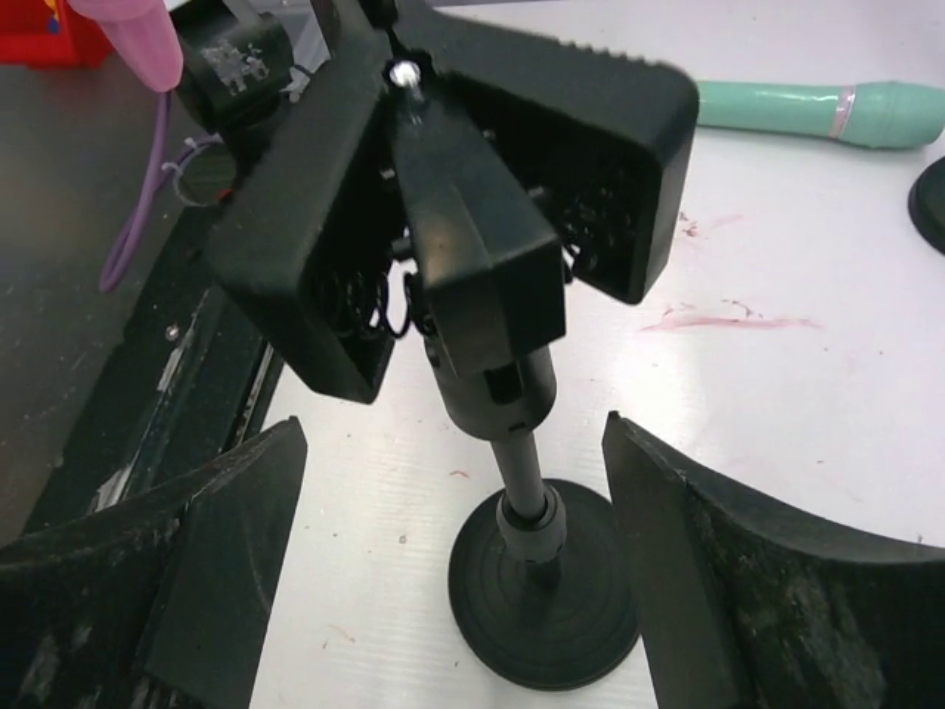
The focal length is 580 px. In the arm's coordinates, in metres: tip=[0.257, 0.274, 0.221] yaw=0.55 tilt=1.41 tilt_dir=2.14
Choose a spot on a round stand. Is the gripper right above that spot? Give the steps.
Round stand: at (539, 635)
Going straight down, the gripper lands at: (509, 576)
Error right in the image ≈ 0.014 m
Error up in the image ≈ -0.030 m
Image right, in the arm's axes = (cos(yaw), sin(yaw)) = (cos(0.55), sin(0.55)) = (0.853, 0.523)
Image up, in the arm's axes = (-sin(yaw), cos(yaw)) = (-0.523, 0.853)
Move = error right × image right + error up × image up = 0.014 × (0.853, 0.523) + (-0.030) × (-0.523, 0.853) = (0.028, -0.018) m
Target = tip + move = (0.257, 0.274) + (0.028, -0.018) = (0.285, 0.256) m
Distance to move = √(0.028² + (-0.018)²) = 0.033 m
Lined up (within 0.02 m)? 0.033 ≥ 0.02, so no
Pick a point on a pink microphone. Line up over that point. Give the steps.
Pink microphone: at (139, 28)
Going straight down, the gripper lands at: (509, 576)
Error right in the image ≈ -0.103 m
Error up in the image ≈ 0.138 m
Image right, in the arm's axes = (cos(yaw), sin(yaw)) = (cos(0.55), sin(0.55)) = (0.853, 0.523)
Image up, in the arm's axes = (-sin(yaw), cos(yaw)) = (-0.523, 0.853)
Move = error right × image right + error up × image up = -0.103 × (0.853, 0.523) + 0.138 × (-0.523, 0.853) = (-0.160, 0.064) m
Target = tip + move = (0.257, 0.274) + (-0.160, 0.064) = (0.097, 0.338) m
Distance to move = √((-0.160)² + 0.064²) = 0.172 m
Lined up before the move (within 0.02 m)? 0.172 ≥ 0.02, so no
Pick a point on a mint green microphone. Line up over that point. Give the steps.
Mint green microphone: at (880, 114)
Going straight down, the gripper lands at: (509, 576)
Error right in the image ≈ 0.282 m
Error up in the image ≈ 0.297 m
Image right, in the arm's axes = (cos(yaw), sin(yaw)) = (cos(0.55), sin(0.55)) = (0.853, 0.523)
Image up, in the arm's axes = (-sin(yaw), cos(yaw)) = (-0.523, 0.853)
Move = error right × image right + error up × image up = 0.282 × (0.853, 0.523) + 0.297 × (-0.523, 0.853) = (0.085, 0.401) m
Target = tip + move = (0.257, 0.274) + (0.085, 0.401) = (0.342, 0.675) m
Distance to move = √(0.085² + 0.401²) = 0.410 m
Lined up before the move (within 0.02 m)? 0.410 ≥ 0.02, so no
